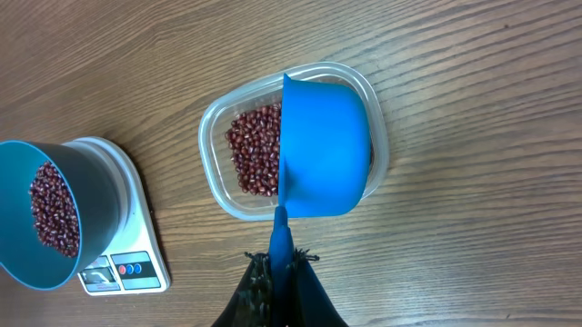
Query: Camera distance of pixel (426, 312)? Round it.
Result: Roughly 30 centimetres
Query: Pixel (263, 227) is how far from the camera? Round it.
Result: Roughly 34 centimetres
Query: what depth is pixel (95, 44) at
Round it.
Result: Roughly 39 centimetres
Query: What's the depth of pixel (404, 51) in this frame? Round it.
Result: Roughly 27 centimetres
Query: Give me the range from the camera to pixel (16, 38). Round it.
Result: Roughly 43 centimetres
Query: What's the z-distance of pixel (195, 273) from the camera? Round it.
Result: Roughly 38 centimetres
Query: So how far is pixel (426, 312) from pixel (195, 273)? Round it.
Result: Roughly 27 centimetres
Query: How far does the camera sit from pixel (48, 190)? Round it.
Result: Roughly 36 centimetres
